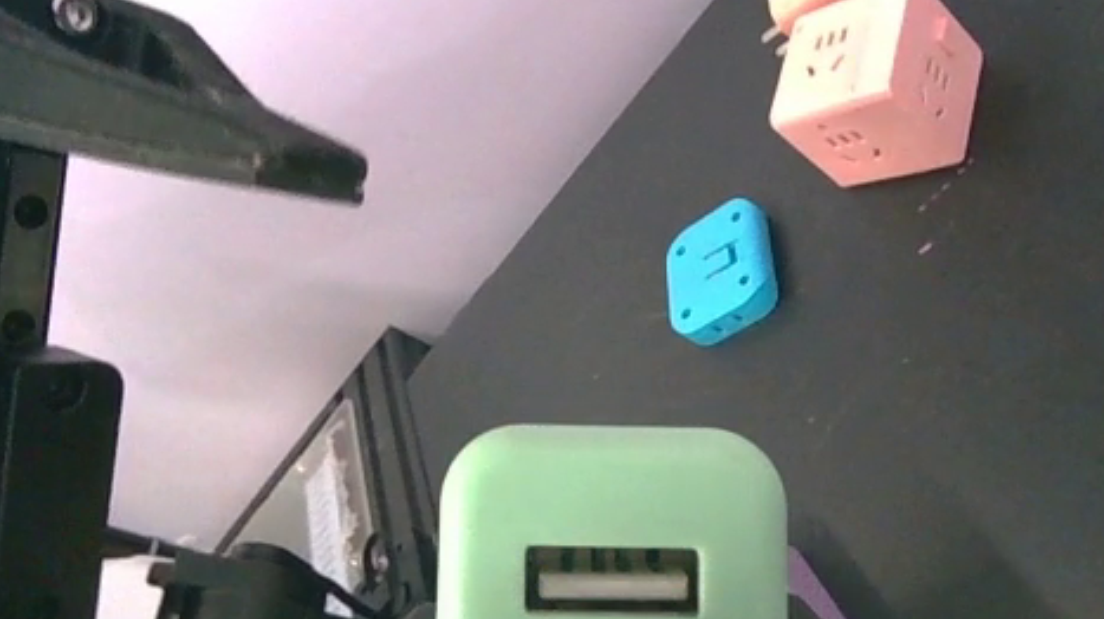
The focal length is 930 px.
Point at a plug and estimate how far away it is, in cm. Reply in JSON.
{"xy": [878, 88], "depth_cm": 35.5}
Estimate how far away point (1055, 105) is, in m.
0.36
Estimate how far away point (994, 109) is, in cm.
38.4
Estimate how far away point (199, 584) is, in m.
0.42
